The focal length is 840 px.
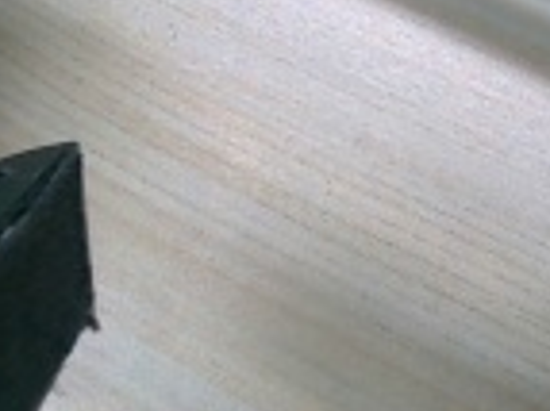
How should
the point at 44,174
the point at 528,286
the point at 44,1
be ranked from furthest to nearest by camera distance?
the point at 44,1, the point at 528,286, the point at 44,174

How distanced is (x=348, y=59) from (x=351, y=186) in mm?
22

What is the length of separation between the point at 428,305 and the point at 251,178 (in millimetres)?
36

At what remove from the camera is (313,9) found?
0.476ft

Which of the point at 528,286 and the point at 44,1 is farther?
the point at 44,1

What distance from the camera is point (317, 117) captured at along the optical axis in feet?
0.461

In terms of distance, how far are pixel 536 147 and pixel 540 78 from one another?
0.47 inches

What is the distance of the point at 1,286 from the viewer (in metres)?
0.076

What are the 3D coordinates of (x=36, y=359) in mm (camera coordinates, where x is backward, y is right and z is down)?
(-86, -23, 15)

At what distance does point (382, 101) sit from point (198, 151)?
1.27 inches

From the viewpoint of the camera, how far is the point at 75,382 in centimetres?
13.8

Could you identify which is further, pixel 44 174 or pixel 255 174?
pixel 255 174

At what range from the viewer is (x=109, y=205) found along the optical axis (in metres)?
0.144

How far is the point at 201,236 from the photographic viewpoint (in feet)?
0.458

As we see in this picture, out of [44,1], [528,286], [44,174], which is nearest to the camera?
[44,174]

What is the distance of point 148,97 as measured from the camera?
0.482 ft

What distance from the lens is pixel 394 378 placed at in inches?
5.09

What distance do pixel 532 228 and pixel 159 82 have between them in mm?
68

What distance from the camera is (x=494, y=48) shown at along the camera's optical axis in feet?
0.452

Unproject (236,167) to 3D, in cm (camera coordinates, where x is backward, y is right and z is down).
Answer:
(-14.1, -0.6, -0.7)

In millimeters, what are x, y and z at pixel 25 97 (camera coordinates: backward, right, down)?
(-151, -44, -19)

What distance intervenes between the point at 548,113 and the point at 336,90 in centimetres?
3.5
